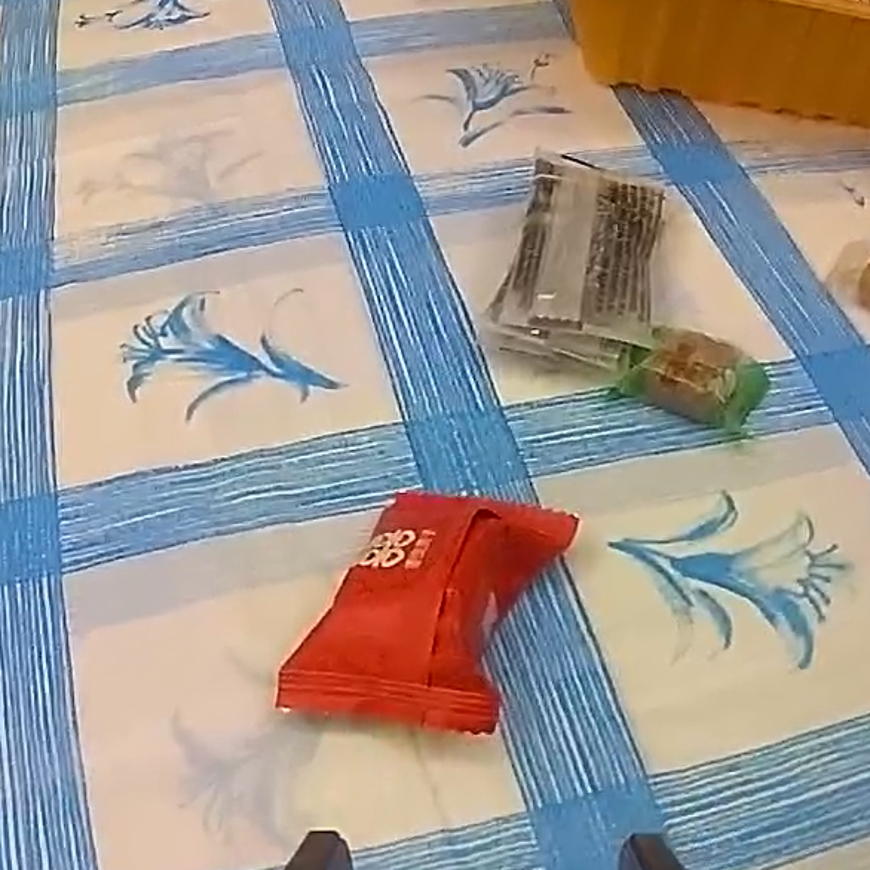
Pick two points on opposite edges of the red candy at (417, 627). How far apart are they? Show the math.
Physical span: about 5.4 cm
Edges: (380, 718), (470, 498)
Span in the image = sqrt((470 - 380)^2 + (718 - 498)^2) = 238 px
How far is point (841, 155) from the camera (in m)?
0.375
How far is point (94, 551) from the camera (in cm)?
26.4
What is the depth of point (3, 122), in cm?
37.0
